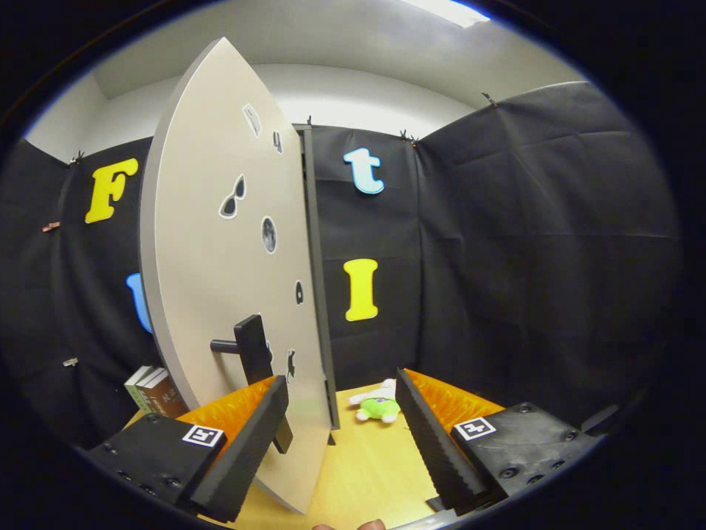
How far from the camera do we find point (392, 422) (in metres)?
0.588

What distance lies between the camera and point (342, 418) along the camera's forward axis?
2.061 feet

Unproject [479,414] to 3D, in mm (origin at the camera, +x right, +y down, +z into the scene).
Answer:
(58, 74, 75)

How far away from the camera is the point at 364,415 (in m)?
0.601

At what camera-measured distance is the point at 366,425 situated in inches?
23.09

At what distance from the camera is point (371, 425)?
58.6cm

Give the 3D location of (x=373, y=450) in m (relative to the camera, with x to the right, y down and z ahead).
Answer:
(0.069, 0.577, 0.464)

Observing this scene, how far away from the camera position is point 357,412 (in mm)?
622

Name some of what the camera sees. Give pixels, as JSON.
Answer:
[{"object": "wooden table", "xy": [368, 471]}, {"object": "black lever handle", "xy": [245, 347]}]

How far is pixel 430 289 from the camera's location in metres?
1.073

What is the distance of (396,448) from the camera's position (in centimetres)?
46.4
